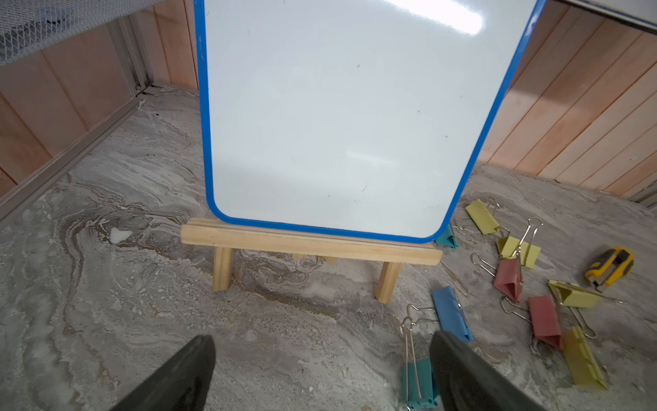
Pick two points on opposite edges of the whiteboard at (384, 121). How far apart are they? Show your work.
Real span ≈ 20.9 cm
Opposite edges: (202, 121), (491, 121)
Apparent span = 491 - 202 = 289 px
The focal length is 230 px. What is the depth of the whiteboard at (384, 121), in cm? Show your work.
Distance = focal length * real span / apparent span = 230 * 20.9 / 289 = 16.6 cm
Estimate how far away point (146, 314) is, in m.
0.208
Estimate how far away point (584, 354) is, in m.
0.244
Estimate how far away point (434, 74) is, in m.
0.159
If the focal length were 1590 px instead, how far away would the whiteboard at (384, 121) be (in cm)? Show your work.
Distance = focal length * real span / apparent span = 1590 * 20.9 / 289 = 115.0 cm
